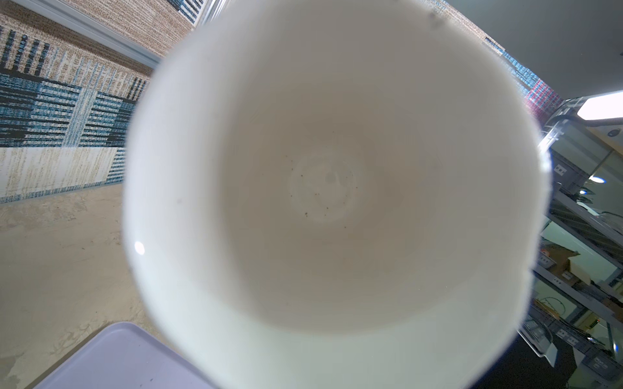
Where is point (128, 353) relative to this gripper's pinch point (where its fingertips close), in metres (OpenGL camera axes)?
(-0.280, -0.207, -0.266)

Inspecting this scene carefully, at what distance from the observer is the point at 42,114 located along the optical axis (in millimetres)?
444

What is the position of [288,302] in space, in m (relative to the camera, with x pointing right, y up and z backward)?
(-0.004, -0.039, -0.079)

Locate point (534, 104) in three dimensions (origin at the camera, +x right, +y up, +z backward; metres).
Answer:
(0.687, 0.226, -0.634)

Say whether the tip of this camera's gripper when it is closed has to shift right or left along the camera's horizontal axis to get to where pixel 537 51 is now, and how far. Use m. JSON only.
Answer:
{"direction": "right", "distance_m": 0.644}

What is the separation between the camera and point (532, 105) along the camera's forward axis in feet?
2.08

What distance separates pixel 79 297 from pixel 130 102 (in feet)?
1.54

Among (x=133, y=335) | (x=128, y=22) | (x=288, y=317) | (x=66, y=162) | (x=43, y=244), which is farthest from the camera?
(x=66, y=162)

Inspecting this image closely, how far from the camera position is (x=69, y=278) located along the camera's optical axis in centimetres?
40.0

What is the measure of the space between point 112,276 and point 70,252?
3.58 inches

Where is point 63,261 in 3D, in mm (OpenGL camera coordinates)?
(-452, -133, -418)

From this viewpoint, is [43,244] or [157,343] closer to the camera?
[157,343]

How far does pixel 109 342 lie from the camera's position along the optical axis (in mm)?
357

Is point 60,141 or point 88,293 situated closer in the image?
point 88,293

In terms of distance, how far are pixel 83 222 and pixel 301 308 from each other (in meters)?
0.66

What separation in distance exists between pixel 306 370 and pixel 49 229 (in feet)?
2.12

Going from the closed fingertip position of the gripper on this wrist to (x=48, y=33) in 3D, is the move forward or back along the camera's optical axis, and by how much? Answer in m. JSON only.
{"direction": "forward", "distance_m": 0.288}

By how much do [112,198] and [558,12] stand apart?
49.46 inches

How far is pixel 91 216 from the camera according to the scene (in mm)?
536

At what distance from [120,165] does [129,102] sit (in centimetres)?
20.5

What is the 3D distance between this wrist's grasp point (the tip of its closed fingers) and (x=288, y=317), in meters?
0.02

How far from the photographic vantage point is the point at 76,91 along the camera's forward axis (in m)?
0.47

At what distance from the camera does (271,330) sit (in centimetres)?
6.6

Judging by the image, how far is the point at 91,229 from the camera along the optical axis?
19.92 inches

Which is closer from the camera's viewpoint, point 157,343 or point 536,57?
point 157,343

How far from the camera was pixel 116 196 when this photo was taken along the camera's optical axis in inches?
25.08

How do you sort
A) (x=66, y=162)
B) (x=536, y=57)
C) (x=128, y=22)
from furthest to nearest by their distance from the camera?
(x=536, y=57)
(x=66, y=162)
(x=128, y=22)
